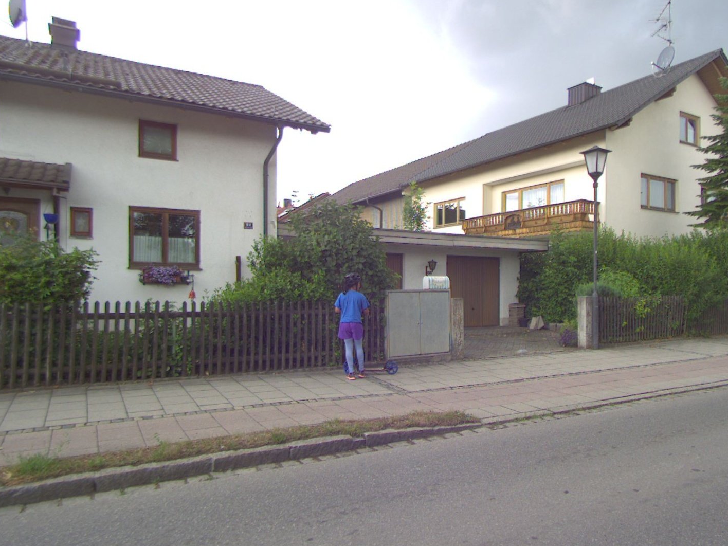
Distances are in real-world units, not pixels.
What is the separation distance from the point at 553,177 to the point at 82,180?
1742 centimetres

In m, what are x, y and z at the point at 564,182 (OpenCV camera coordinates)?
(8.10, -3.51, 20.40)

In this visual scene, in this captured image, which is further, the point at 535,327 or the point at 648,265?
the point at 535,327

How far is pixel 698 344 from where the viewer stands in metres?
11.2

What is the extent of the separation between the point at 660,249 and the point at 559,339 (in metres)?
4.33

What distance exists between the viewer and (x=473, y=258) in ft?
55.7

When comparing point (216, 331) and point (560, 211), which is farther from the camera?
point (560, 211)

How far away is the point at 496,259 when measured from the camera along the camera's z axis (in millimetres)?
17412

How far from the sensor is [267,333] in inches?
313

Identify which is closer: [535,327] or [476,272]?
[535,327]

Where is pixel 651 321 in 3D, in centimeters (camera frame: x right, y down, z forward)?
(709, 114, 1240)

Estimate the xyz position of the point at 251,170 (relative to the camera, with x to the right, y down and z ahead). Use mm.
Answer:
(-2613, -2284, 11863)

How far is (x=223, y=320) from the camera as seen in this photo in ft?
26.3

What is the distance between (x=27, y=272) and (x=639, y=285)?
13.4 m

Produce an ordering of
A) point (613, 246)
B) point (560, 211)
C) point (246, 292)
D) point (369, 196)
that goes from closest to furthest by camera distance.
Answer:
1. point (246, 292)
2. point (613, 246)
3. point (560, 211)
4. point (369, 196)

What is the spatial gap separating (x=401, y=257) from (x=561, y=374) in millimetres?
8068

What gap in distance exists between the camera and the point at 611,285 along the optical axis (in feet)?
38.0

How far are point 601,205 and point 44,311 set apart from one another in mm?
17686

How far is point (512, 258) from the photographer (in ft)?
57.9

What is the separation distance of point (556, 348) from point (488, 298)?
6968 millimetres

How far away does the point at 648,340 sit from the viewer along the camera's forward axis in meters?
11.7

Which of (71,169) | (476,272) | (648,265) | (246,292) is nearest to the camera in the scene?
(246,292)

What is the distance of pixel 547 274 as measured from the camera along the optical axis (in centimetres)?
1608
